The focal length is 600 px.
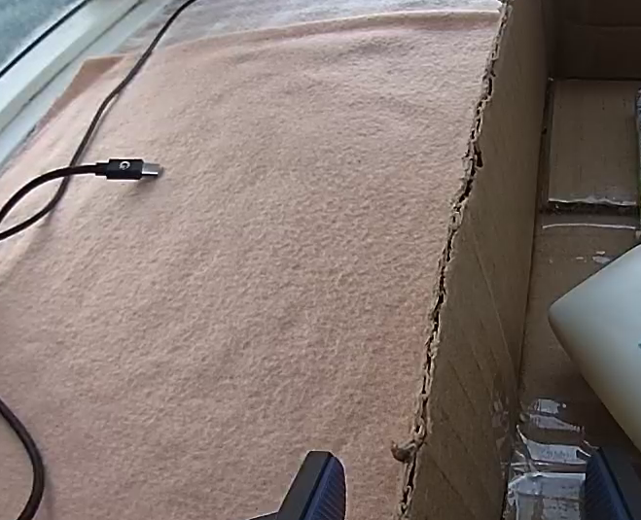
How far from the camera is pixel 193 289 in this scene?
0.667 ft

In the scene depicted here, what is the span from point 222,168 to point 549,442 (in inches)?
6.89

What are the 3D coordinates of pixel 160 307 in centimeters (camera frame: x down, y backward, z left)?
(1.5, -20.2, 5.6)

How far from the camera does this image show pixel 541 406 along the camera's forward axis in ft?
0.428

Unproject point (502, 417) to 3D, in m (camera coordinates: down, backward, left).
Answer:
(0.033, -0.116, -0.037)

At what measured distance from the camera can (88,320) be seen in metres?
0.211

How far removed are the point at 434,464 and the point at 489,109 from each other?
0.077 meters

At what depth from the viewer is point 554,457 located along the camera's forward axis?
121mm

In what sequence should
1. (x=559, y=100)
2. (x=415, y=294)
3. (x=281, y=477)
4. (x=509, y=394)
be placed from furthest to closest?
(x=559, y=100) → (x=415, y=294) → (x=281, y=477) → (x=509, y=394)

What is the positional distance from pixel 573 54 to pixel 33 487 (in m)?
0.245

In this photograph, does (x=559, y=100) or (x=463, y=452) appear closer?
(x=463, y=452)

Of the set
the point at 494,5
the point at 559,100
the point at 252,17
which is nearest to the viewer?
the point at 559,100

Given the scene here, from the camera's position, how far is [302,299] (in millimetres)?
184

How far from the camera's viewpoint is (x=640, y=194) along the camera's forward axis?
154 mm

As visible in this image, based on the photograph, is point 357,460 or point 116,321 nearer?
point 357,460

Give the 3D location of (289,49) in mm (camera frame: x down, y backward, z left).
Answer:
(-113, -310, 21)

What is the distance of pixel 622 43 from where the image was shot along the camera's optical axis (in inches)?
7.85

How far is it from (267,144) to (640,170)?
149 mm

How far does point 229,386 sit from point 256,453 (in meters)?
0.025

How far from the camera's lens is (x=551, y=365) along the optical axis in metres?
0.137

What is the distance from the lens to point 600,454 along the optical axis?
0.332ft

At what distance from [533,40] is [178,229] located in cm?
14.5

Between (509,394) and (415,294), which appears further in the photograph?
(415,294)
